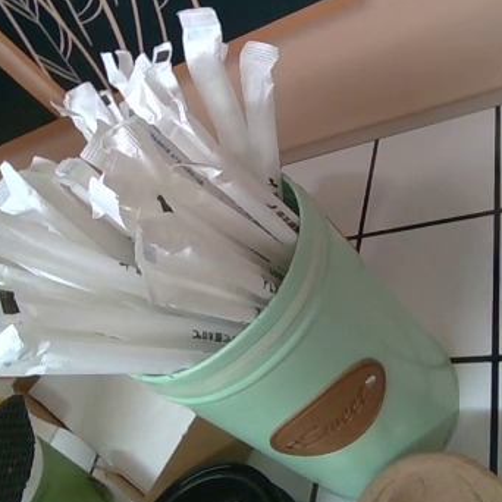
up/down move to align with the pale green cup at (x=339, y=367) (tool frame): 0.090m down
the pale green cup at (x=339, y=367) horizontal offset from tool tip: 0.016m right
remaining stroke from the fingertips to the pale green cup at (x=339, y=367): 0.116m
